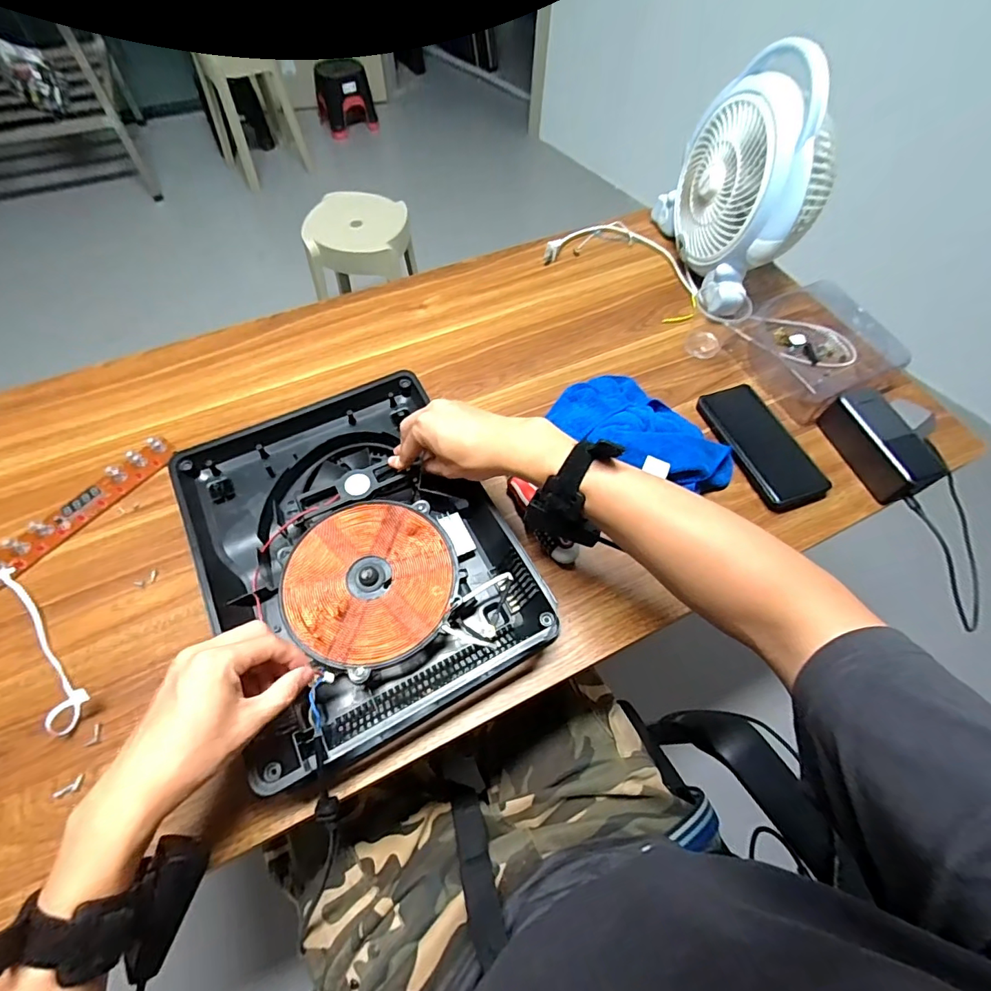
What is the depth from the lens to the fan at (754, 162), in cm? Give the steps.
Opposite edges: (826, 57), (685, 268)
Real size across the line of sight ≈ 35.5 cm
Apparent size = √((826 - 685)² + (268 - 57)²) = 254 px
Focal length ≈ 490 px
Distance from the camera = focal length × real size / apparent size = 490 × 35.5 / 254 = 68.5 cm
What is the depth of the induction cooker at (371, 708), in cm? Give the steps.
Opposite edges: (291, 412), (407, 734)
Real size across the line of sight ≈ 34.0 cm
Apparent size = √((407 - 291)² + (734 - 412)²) = 342 px
Distance from the camera = focal length × real size / apparent size = 490 × 34.0 / 342 = 48.7 cm
